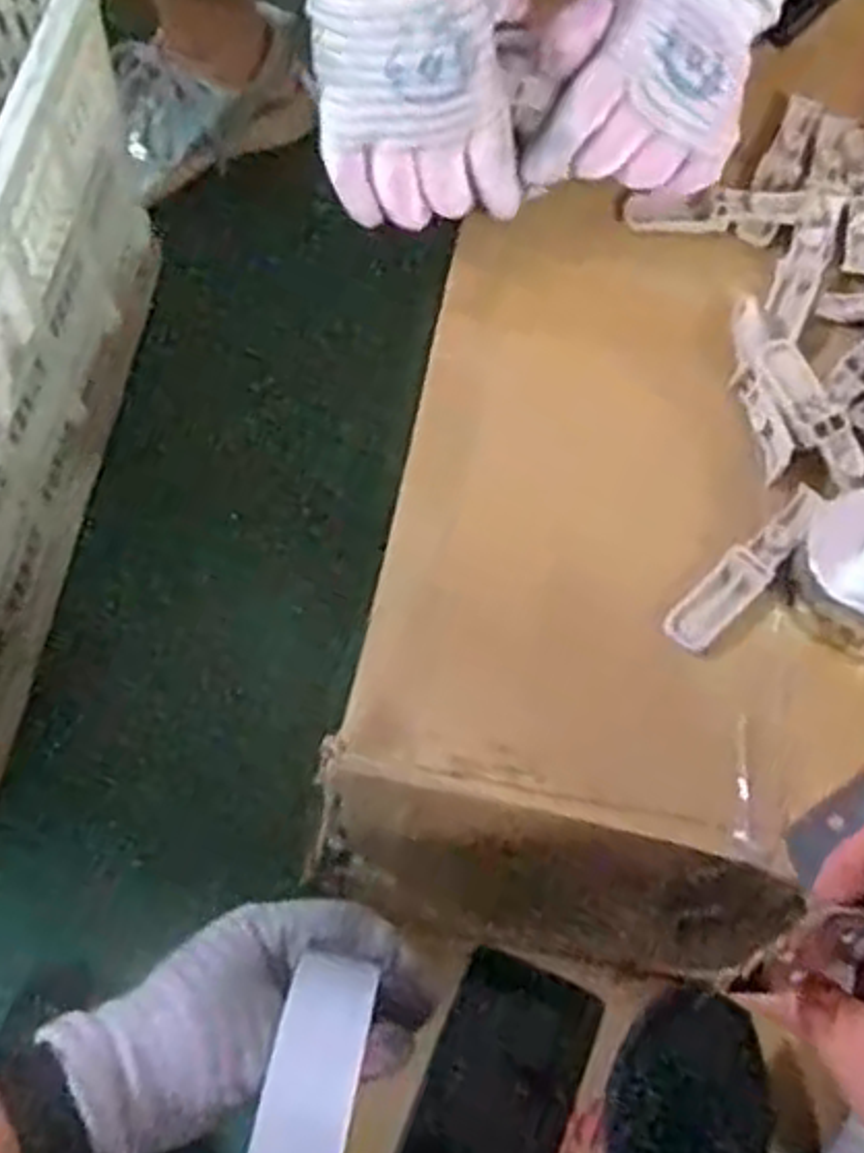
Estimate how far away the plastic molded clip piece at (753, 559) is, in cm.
54.3
